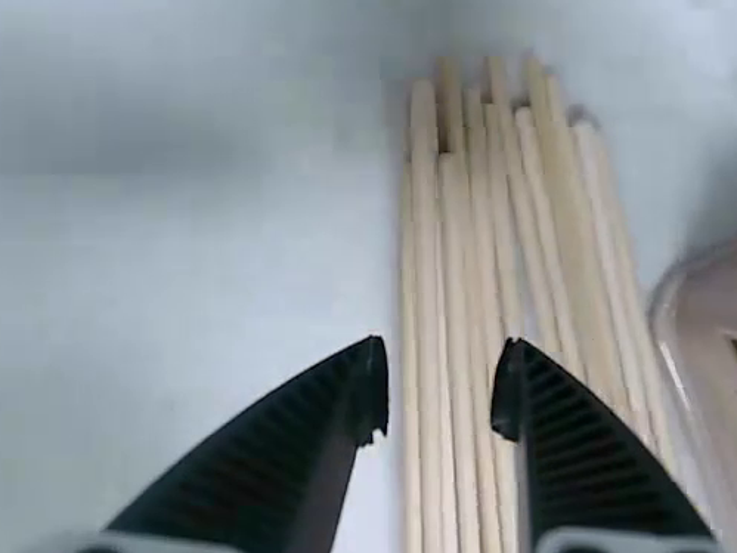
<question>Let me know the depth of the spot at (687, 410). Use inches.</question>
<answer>about 7.9 inches</answer>
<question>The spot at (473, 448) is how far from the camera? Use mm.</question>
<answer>about 195 millimetres</answer>
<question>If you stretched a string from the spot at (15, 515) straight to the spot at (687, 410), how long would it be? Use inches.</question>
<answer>about 7.4 inches</answer>
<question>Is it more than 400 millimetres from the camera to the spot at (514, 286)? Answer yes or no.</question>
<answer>no</answer>
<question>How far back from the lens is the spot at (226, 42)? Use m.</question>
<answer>about 0.170 metres</answer>
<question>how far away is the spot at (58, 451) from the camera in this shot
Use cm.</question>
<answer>about 17.5 centimetres</answer>
